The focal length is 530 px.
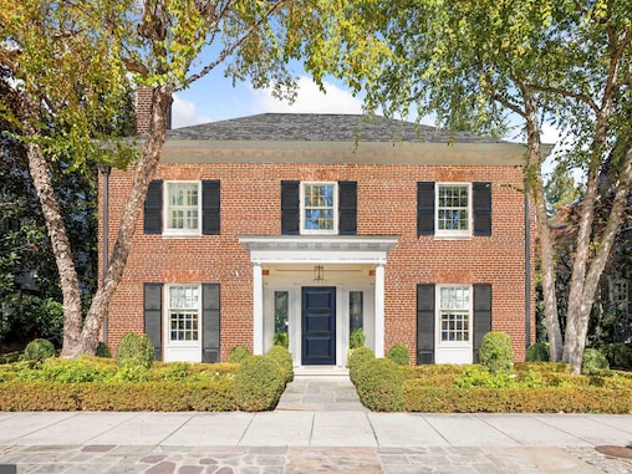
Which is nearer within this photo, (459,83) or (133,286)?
(459,83)

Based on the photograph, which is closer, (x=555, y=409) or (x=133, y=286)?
(x=555, y=409)

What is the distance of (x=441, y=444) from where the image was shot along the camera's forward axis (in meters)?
7.31

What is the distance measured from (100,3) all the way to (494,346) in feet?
36.9

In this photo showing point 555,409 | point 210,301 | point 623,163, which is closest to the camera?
point 555,409

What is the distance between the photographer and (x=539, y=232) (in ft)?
44.5

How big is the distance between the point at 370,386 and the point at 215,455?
365cm

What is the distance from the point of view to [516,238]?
645 inches

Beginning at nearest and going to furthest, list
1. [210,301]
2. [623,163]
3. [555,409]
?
[555,409] → [623,163] → [210,301]

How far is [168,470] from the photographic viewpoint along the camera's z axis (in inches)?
242

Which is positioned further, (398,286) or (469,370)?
(398,286)

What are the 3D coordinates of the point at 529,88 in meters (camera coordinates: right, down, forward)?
(5.12, -3.55, 12.50)

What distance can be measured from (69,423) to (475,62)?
1103cm

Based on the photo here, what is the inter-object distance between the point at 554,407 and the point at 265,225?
9563mm

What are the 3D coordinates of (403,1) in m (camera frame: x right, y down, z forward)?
(1.92, -5.16, 11.46)

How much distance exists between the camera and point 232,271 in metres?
16.2

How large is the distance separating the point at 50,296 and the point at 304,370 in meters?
10.4

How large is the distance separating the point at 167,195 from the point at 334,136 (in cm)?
553

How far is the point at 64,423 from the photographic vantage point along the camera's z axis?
28.5ft

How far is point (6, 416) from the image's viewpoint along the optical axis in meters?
9.31

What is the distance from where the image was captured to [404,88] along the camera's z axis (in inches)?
477

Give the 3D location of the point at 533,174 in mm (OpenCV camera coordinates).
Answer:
(5321, -1524, 12804)

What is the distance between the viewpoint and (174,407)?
31.6 feet
